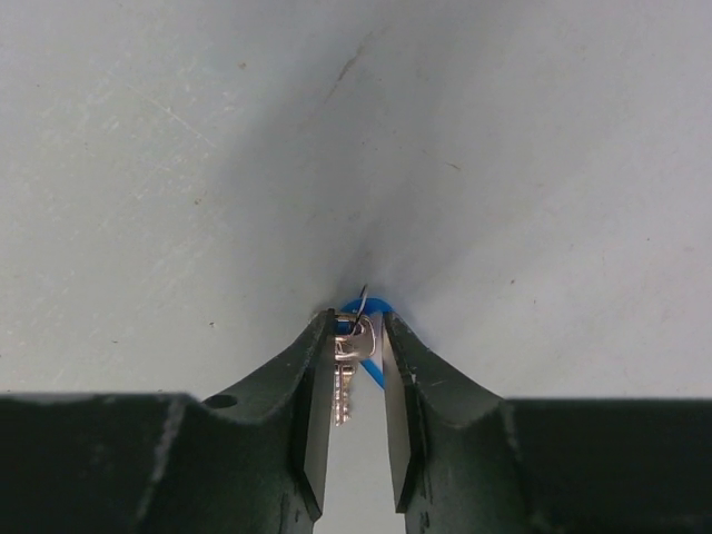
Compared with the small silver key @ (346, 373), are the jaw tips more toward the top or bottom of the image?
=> Top
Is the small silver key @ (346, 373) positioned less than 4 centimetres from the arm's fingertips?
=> Yes
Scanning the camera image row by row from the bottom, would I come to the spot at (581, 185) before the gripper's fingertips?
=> No
